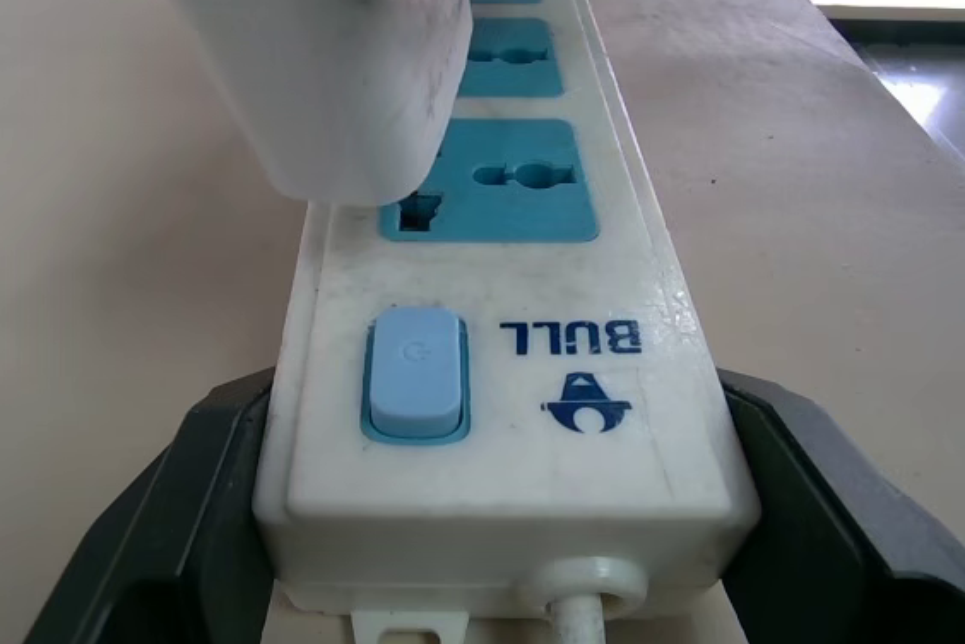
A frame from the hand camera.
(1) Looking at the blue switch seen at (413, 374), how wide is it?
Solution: 13 millimetres
